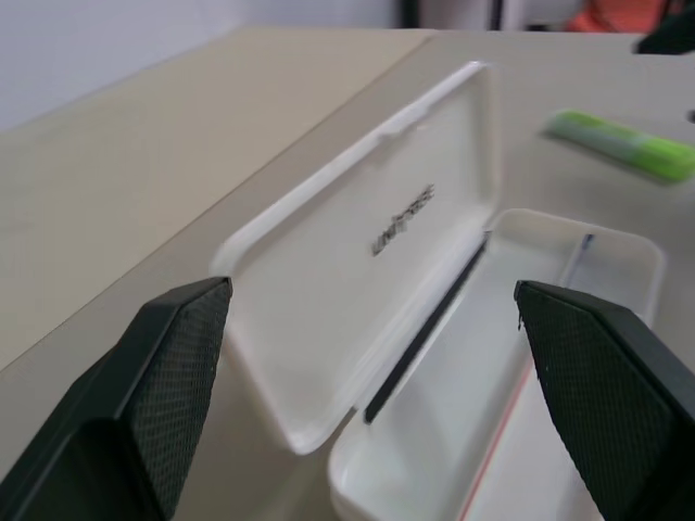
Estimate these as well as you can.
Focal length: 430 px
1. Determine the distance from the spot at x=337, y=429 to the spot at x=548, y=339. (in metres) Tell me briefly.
It's about 0.108 meters.
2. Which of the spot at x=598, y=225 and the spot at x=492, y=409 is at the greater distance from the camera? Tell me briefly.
the spot at x=598, y=225
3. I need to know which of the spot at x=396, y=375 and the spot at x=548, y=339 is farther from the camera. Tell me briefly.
It's the spot at x=396, y=375.
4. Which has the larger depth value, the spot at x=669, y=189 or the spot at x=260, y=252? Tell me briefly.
The spot at x=669, y=189 is more distant.
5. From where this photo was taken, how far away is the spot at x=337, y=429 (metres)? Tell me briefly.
About 0.172 meters.
